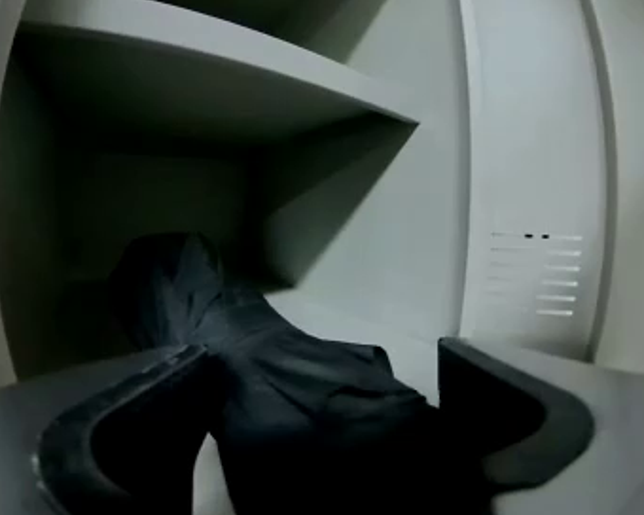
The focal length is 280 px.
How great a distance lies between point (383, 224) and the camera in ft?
0.864

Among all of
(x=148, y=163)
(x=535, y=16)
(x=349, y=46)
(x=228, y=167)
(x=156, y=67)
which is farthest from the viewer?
(x=228, y=167)

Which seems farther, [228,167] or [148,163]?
[228,167]

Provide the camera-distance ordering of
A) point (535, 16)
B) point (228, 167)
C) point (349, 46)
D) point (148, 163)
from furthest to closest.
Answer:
point (228, 167) > point (148, 163) > point (349, 46) > point (535, 16)

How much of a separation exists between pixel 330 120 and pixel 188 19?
0.167m

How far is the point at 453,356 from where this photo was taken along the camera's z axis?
10.0 centimetres

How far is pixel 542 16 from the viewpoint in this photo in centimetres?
13.4

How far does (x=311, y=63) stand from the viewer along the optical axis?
0.462ft

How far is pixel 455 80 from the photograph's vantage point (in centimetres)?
18.0

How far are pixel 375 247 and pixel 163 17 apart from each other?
0.241 meters

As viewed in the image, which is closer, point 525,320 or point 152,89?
point 152,89

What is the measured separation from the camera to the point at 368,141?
26.3 centimetres

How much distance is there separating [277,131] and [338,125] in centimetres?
7.1

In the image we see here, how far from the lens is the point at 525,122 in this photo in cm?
16.5

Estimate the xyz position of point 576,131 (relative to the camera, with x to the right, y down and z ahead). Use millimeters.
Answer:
(179, -81, 146)

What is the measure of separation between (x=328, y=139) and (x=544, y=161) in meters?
0.223

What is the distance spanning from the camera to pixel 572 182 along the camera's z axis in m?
0.156

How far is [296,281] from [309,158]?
0.169 meters

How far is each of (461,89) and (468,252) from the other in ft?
0.402

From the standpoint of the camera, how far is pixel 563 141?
0.154 metres

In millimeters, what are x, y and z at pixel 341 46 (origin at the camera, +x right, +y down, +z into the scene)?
(23, -242, 273)

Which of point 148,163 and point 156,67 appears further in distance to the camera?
point 148,163

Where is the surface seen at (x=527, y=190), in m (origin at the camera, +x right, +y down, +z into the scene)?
(0.148, -0.044, 0.175)
